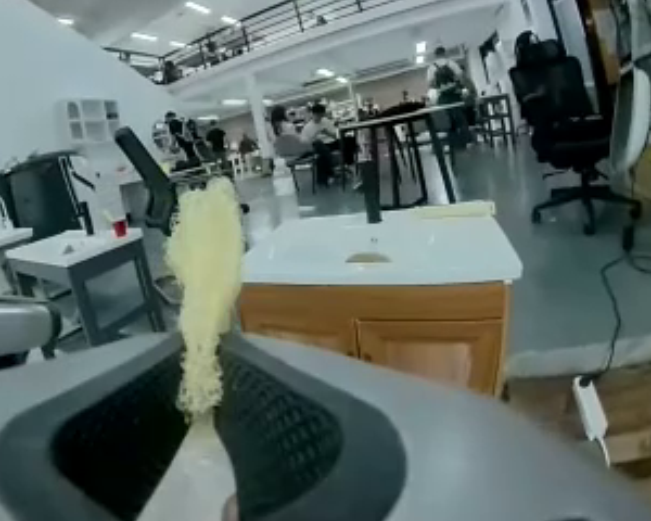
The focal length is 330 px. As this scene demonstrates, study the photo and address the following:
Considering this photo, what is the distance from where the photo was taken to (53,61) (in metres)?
2.466

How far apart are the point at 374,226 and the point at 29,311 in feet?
2.885

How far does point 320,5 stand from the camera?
506.7cm

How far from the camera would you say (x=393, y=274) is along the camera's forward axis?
680mm

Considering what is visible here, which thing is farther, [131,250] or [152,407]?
[131,250]

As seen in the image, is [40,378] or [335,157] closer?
[40,378]

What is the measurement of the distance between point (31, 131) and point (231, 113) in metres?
3.961

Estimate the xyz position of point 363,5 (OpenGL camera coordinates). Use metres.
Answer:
(1.022, 4.498, -5.027)

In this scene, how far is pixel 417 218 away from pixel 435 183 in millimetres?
2427

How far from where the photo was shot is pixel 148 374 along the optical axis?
84mm

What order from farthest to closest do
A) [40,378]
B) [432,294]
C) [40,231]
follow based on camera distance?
1. [40,231]
2. [432,294]
3. [40,378]

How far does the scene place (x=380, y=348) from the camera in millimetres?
741

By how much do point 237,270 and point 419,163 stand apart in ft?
9.508

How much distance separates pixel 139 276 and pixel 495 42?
669.3 cm

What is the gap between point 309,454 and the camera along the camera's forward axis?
81mm

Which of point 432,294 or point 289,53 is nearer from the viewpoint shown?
point 432,294

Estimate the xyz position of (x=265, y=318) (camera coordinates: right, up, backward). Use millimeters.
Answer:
(-136, -139, -790)

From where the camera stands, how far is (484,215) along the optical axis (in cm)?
85.9

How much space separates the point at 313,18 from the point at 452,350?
21.755 ft

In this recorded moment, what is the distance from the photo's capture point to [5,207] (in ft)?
6.264

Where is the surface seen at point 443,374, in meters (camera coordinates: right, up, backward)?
(0.253, -0.241, -0.730)

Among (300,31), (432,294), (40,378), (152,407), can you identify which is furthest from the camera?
(300,31)

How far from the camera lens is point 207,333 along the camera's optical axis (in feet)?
0.337
